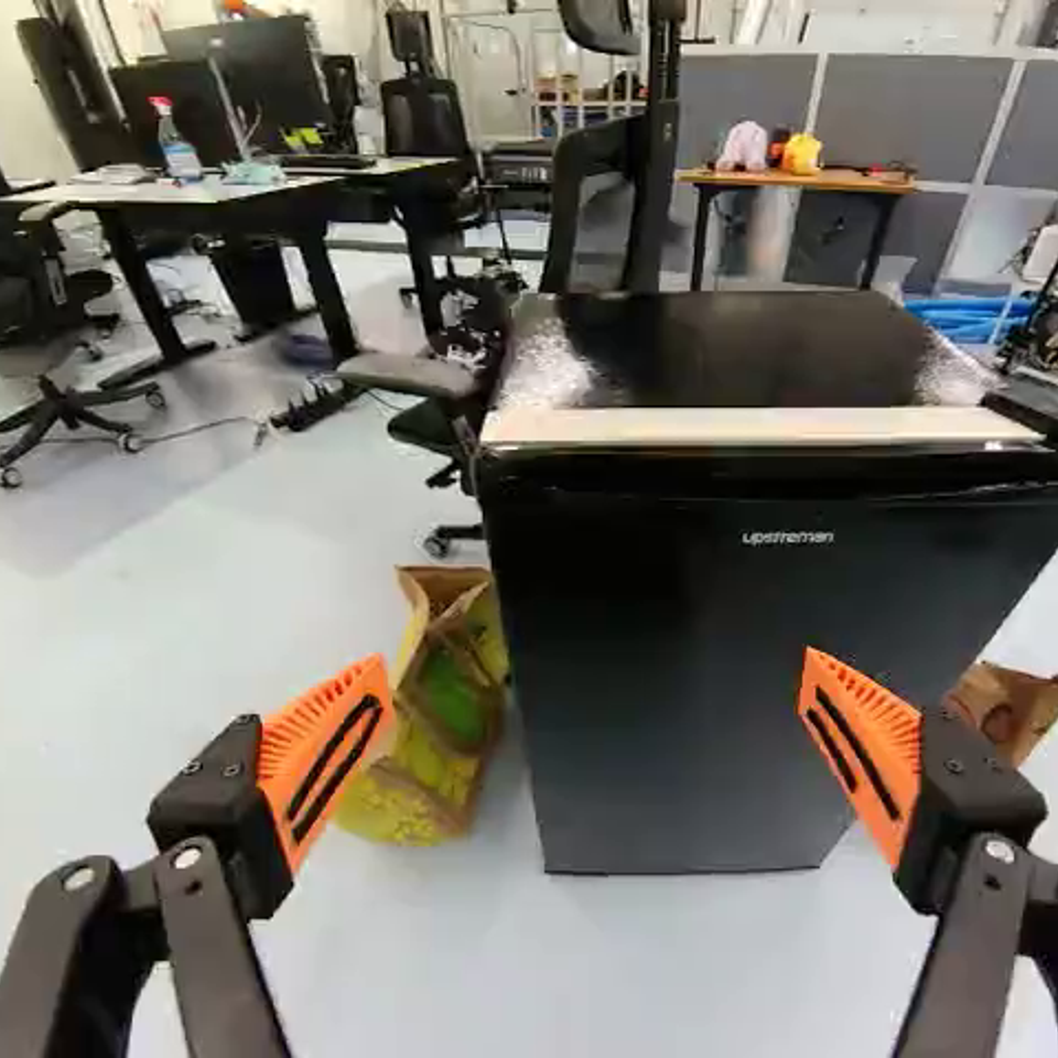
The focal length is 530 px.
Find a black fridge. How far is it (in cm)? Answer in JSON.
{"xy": [728, 483], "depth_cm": 37.6}
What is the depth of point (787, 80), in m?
2.318
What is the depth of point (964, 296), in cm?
269.7
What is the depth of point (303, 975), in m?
0.776
